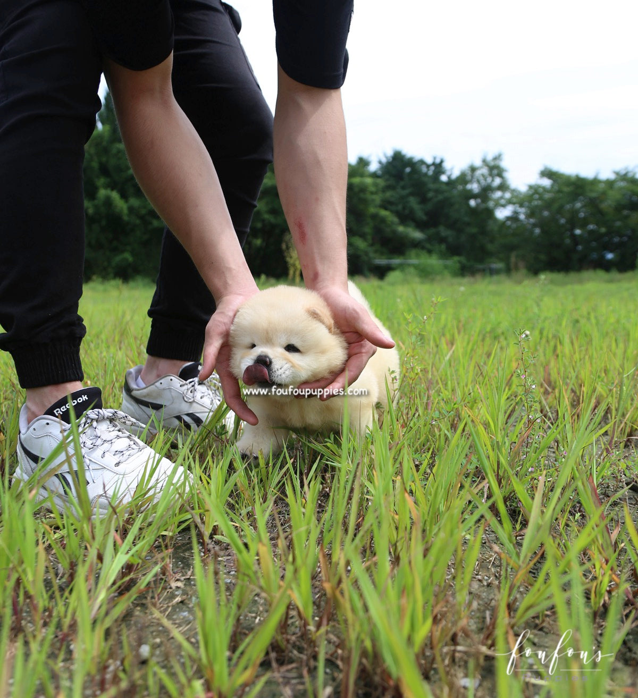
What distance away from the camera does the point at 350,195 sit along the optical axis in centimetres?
2044

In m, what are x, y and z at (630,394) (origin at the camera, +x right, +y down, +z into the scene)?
(0.92, 0.13, 1.65)

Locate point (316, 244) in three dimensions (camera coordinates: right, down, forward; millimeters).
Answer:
(-7, -268, 1438)

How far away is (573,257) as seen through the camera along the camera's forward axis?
19797 millimetres

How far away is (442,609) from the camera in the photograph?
2.44 ft

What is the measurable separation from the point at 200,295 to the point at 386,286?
6181 millimetres

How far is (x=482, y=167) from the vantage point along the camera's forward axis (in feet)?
92.0

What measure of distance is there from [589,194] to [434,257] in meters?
6.50

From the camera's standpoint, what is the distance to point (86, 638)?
673 millimetres

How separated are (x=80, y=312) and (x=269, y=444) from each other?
3.11 meters

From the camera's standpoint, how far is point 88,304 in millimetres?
5012

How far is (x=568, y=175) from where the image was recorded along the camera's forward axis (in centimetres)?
2041

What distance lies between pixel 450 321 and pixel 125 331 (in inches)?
69.0

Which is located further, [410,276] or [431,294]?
[410,276]

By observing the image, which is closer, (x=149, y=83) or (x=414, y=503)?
(x=414, y=503)

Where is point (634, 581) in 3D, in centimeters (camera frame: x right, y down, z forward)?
(50, 37, 88)

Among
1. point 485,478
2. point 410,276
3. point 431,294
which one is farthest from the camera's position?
point 410,276

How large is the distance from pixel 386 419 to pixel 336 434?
8.0 inches

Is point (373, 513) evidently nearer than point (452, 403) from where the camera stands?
Yes

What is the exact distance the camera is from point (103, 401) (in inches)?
70.9

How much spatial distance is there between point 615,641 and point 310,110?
51.6 inches

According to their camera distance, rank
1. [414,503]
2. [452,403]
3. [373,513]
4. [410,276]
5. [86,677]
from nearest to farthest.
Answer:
[86,677] < [373,513] < [414,503] < [452,403] < [410,276]

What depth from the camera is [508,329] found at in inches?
112
